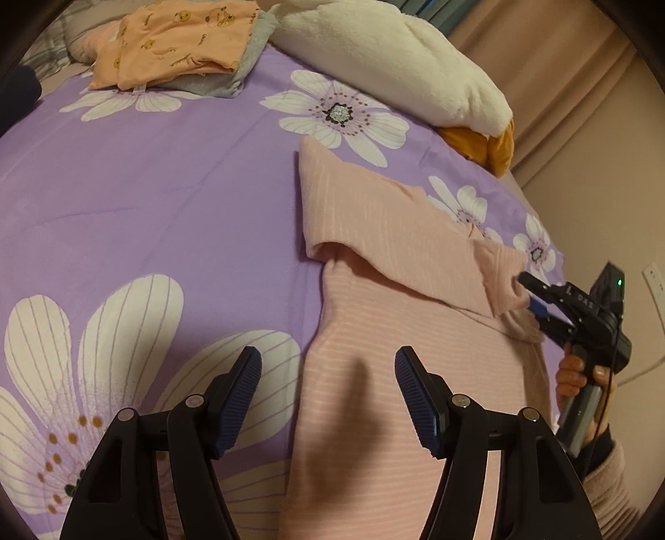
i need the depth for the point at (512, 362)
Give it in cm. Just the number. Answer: 24.3
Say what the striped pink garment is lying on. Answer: The flowered bedspread
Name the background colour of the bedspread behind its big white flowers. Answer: The bedspread's background is purple.
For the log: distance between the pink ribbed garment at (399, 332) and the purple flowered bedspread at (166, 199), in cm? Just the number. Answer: 20.1
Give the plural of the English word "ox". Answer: Oxen
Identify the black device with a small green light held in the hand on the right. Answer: It is a hand-held gripper.
